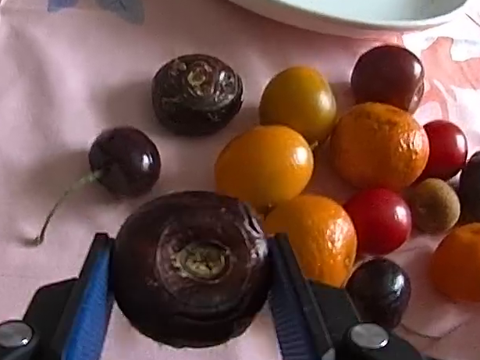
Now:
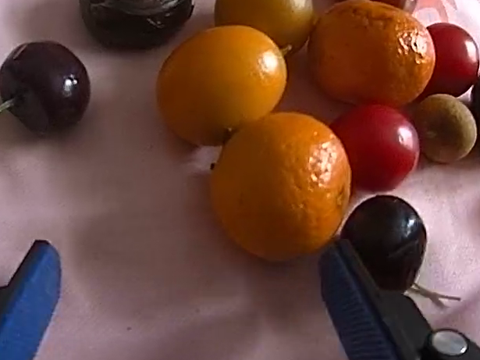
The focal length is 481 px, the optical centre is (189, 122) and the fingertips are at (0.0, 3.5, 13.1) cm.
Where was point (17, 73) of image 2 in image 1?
[105, 151]
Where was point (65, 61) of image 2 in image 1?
[142, 143]
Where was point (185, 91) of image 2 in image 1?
[237, 175]
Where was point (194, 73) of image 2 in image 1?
[244, 162]
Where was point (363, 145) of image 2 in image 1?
[367, 220]
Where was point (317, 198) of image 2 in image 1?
[330, 259]
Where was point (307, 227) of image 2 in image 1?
[322, 280]
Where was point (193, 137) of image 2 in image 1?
[242, 209]
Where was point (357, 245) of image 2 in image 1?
[357, 293]
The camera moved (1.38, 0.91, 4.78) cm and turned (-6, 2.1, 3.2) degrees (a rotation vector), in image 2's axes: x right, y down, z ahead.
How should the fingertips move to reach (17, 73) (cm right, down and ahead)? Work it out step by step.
Match in image 1: (105, 151)
Lens distortion: too large to triangulate
Estimated depth ≈ 13.6 cm
Right of the camera ≈ -5.1 cm
Down from the camera ≈ -1.4 cm
Offset = (right, down, depth) - fingertips = (-5.1, -1.4, 13.6) - (0.0, 3.5, 13.1) = (-5.1, -4.9, 0.5) cm
Is that point where the fingertips would close? no
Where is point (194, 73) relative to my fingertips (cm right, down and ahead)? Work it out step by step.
Match in image 1: (244, 162)
Lens distortion: small
With the camera's turn undone = (244, 162) rotated by (6, -2.1, -3.2) degrees = (227, 109)
Shift in y = 109 - 73 = 36 px
Pixels from centre = 109 - 122 = -13 px
Depth = (focal length * move down - pixels from centre * move ahead) / shift = (481 * 0.91 - (-13) * 4.78) / 36 = (437.71 - (-62.14)) / 36 = 499.85 / 36 = 13.9 cm
Right of the camera = (x - centre x) * depth / focal length = (194 - 189) * 13.9 / 481 = 0.1 cm
Down from the camera = (y - centre y) * depth / focal length = (73 - 122) * 13.9 / 481 = -1.4 cm
Offset = (right, down, depth) - fingertips = (0.1, -1.4, 13.9) - (0.0, 3.5, 13.1) = (0.1, -4.9, 0.8) cm
Is that point where the fingertips would close? no
